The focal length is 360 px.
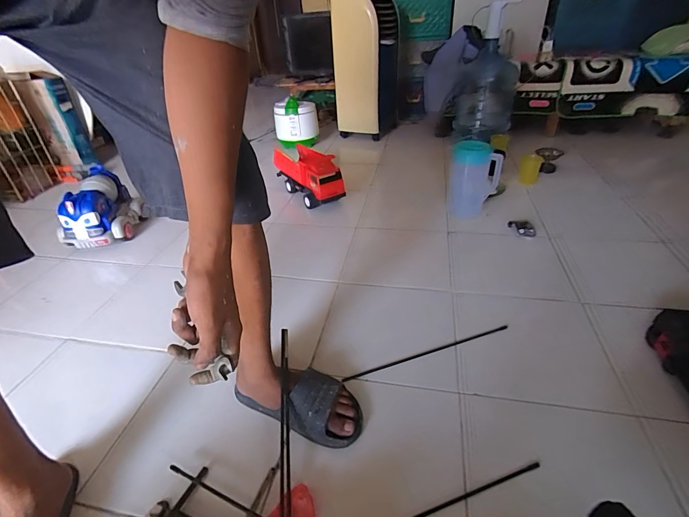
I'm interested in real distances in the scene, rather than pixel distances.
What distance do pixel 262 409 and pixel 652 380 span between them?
0.743m

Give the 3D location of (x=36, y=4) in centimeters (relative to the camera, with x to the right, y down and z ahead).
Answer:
(-30.7, -25.3, 36.1)

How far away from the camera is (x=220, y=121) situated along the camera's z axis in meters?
0.359

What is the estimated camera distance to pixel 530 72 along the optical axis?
5.471 feet

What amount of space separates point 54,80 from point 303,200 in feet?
4.291

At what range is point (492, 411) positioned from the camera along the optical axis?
0.664m

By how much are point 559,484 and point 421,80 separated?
2049 millimetres

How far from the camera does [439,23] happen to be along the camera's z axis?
1934 mm

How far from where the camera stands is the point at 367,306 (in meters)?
0.945

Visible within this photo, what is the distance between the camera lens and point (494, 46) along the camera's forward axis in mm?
1539

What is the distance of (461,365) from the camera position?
75.6cm

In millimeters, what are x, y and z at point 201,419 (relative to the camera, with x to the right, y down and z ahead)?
(-262, 296, 666)

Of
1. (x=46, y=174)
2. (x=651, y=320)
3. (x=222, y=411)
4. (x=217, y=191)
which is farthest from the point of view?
(x=46, y=174)

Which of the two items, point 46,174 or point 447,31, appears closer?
point 46,174

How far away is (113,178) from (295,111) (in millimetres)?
895

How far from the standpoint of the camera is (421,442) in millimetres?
628

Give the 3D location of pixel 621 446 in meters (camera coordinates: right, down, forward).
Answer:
(0.461, 0.312, 0.604)

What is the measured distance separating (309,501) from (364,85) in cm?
176.9

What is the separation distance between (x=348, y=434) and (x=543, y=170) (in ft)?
4.166

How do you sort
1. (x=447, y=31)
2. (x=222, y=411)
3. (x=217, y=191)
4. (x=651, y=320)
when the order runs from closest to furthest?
(x=217, y=191) < (x=222, y=411) < (x=651, y=320) < (x=447, y=31)

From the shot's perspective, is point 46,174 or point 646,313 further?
point 46,174

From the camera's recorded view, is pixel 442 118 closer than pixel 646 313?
No

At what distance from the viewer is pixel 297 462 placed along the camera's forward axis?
582 millimetres
